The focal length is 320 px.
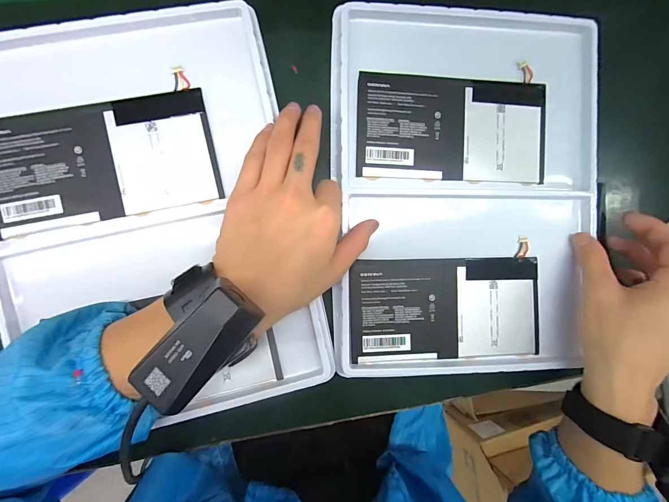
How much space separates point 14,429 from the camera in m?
0.17

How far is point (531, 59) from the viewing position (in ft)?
0.99

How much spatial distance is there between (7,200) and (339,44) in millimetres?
292

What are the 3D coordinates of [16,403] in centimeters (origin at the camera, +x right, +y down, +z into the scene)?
(-17.2, 8.3, 17.5)

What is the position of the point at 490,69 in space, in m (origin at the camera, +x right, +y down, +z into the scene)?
(0.143, -0.165, 0.296)

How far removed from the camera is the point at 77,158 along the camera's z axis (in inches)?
10.00

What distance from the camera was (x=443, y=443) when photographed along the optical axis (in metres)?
0.42

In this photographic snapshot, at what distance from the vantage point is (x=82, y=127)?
255mm

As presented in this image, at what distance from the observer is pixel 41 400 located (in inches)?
7.00

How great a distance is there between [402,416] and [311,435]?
0.11 meters

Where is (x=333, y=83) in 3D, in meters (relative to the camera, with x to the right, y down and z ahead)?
(0.000, -0.148, 0.286)

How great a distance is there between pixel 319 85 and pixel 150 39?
13.8 centimetres

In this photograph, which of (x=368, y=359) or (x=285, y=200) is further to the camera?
(x=368, y=359)

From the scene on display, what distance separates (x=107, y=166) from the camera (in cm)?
25.7

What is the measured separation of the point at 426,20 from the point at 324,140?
13.6cm

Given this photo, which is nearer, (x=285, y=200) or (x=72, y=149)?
(x=285, y=200)

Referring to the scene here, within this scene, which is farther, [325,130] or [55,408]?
[325,130]

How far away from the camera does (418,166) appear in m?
0.29

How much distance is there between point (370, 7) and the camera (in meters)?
0.28

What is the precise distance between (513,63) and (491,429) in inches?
30.02

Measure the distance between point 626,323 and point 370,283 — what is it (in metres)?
0.19
